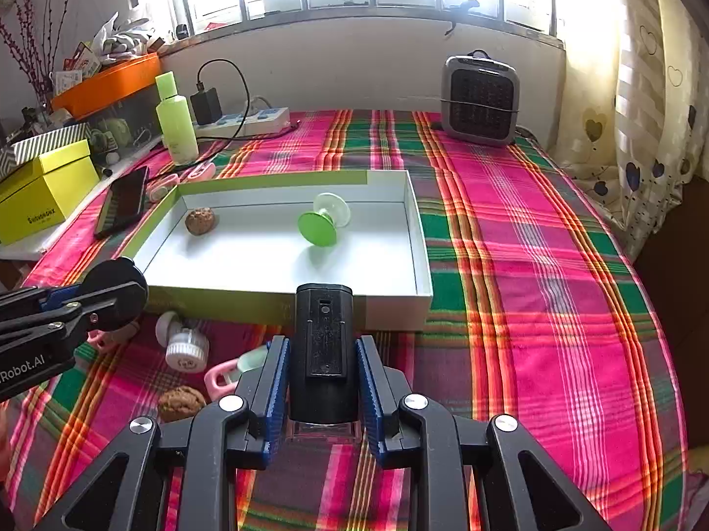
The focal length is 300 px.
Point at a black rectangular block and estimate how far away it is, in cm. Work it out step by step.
Position in the image: (324, 348)
Opposite edges: (290, 353), (355, 354)
Size in pixels = √((355 - 290)² + (354 - 353)²) = 65 px
True size ≈ 2.4 cm
Depth = focal length · true size / size in pixels = 300 · 2.4 / 65 = 11.1 cm
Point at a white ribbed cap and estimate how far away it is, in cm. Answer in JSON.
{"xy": [187, 348], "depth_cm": 16.2}
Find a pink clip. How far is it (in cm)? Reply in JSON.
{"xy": [224, 375], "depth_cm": 15.5}
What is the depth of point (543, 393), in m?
0.134
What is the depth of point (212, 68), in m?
0.554
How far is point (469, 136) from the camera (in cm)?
37.1
